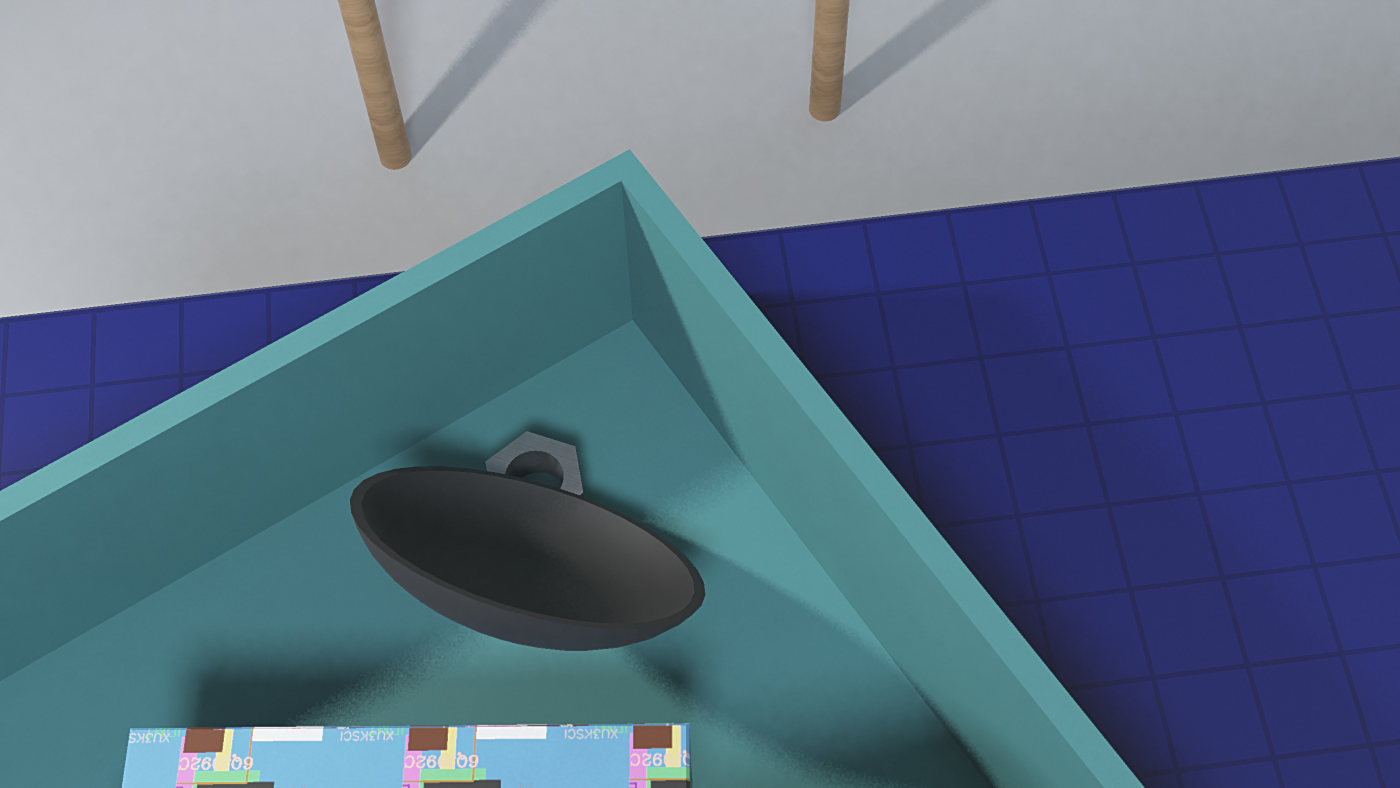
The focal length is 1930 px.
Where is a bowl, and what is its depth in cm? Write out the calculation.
Position in the image: (524, 558)
Endpoints: (351, 512), (695, 611)
Size in pixels = sqrt((695 - 351)^2 + (611 - 512)^2) = 358 px
True size: about 8.9 cm
Depth = focal length * true size / size in pixels = 1930 * 8.9 / 358 = 48.0 cm
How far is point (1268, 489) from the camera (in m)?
0.56
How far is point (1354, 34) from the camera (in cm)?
174.2
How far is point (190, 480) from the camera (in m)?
0.51
